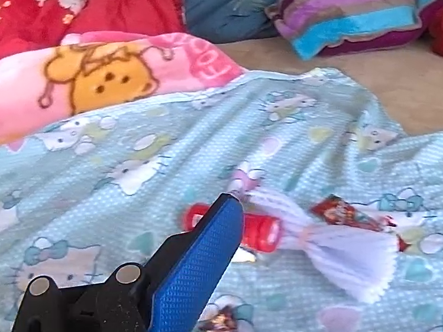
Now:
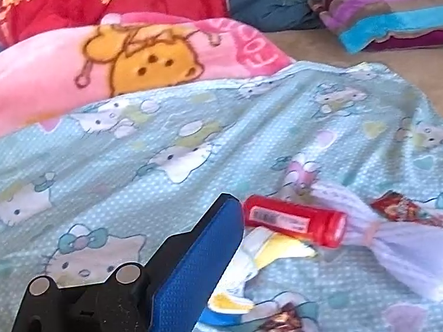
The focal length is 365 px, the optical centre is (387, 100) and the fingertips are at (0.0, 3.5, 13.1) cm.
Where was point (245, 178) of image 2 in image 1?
[192, 188]
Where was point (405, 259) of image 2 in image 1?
[338, 261]
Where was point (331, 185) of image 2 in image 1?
[268, 191]
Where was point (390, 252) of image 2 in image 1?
[323, 255]
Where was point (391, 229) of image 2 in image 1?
[322, 233]
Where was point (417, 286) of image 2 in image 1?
[350, 288]
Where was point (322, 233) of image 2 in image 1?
[255, 238]
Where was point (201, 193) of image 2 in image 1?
[151, 203]
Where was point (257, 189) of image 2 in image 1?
[202, 198]
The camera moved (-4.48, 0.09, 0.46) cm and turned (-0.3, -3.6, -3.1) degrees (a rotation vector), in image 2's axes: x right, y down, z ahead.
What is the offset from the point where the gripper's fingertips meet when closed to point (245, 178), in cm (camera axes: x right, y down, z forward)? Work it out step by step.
In image 1: (192, 188)
Lens distortion: too large to triangulate
Estimated depth: about 34.3 cm
Right of the camera: about -14.3 cm
Down from the camera: about 7.9 cm
From the fingertips = (right, down, depth) - fingertips = (-14.3, 7.9, 34.3) - (0.0, 3.5, 13.1) = (-14.3, 4.4, 21.2) cm
Between the fingers? no
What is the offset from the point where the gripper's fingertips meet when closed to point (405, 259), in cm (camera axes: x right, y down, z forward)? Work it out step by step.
In image 1: (338, 261)
Lens distortion: too large to triangulate
Estimated depth: about 27.6 cm
Right of the camera: about 1.5 cm
Down from the camera: about 12.9 cm
From the fingertips = (right, down, depth) - fingertips = (1.5, 12.9, 27.6) - (0.0, 3.5, 13.1) = (1.5, 9.4, 14.5) cm
Between the fingers? no
